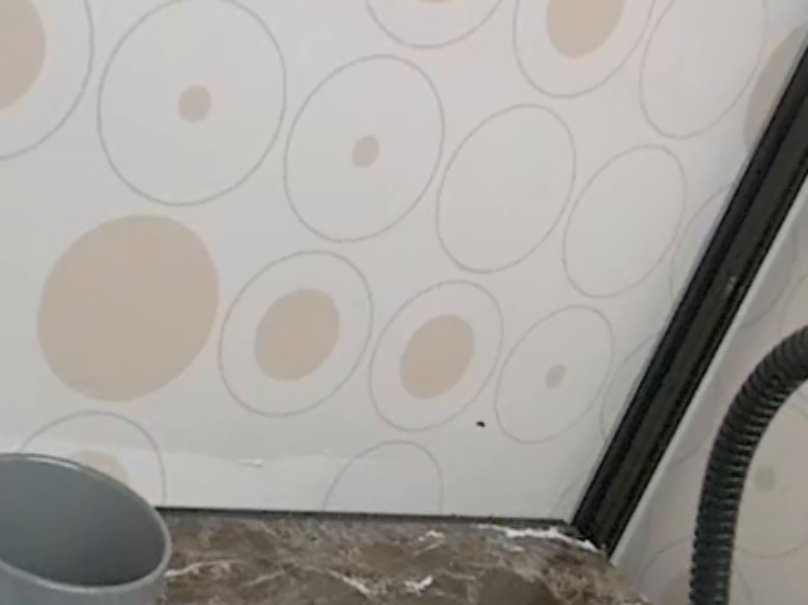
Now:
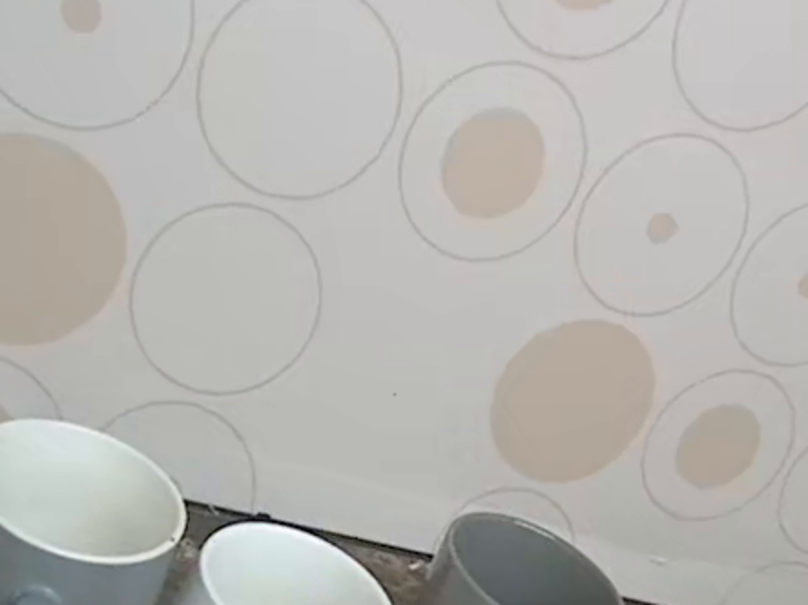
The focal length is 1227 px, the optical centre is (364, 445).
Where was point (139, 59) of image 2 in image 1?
out of view
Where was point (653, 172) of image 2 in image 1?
[173, 41]
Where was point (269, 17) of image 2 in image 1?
out of view
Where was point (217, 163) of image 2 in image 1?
out of view
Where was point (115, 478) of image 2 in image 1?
out of view
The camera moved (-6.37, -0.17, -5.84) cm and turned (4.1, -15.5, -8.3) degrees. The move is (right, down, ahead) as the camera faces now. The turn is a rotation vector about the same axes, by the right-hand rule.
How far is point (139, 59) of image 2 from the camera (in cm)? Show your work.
Match in image 1: out of view, so can't triangulate
Depth by eye ≈ 58.6 cm
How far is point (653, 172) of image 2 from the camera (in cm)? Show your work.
Match in image 1: (173, 41)
Lens distortion: small, but non-square pixels can throw off triangulation
Depth by eye ≈ 67.7 cm
